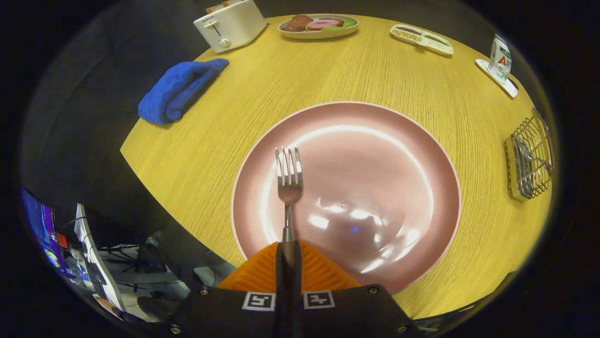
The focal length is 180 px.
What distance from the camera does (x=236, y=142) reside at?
0.226 metres

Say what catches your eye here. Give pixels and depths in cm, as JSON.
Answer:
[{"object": "fork", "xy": [289, 186], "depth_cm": 16.9}, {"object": "table", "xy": [240, 108], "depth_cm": 25.2}, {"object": "pink plate", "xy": [404, 148], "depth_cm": 16.0}]

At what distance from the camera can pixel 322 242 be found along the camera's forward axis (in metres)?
0.152

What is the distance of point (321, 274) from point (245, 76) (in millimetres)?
358

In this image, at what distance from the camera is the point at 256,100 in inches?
9.94

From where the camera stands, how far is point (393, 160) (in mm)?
161

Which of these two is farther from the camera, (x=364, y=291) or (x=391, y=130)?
(x=391, y=130)

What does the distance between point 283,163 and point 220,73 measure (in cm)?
31.5

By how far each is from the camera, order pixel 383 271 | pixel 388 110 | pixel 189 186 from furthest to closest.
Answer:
1. pixel 189 186
2. pixel 388 110
3. pixel 383 271

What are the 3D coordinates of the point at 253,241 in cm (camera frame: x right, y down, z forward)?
(-4.2, 7.5, 15.1)

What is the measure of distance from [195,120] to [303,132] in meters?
0.208

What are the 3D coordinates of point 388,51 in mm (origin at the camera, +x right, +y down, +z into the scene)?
(175, -259, 254)

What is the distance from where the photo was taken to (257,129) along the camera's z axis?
22.7 centimetres

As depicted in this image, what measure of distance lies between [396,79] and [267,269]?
0.995 ft

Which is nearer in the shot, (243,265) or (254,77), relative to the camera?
(243,265)

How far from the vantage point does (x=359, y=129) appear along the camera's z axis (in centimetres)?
17.9

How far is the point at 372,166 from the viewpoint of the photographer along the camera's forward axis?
166 millimetres

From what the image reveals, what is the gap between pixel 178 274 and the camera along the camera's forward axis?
0.461m
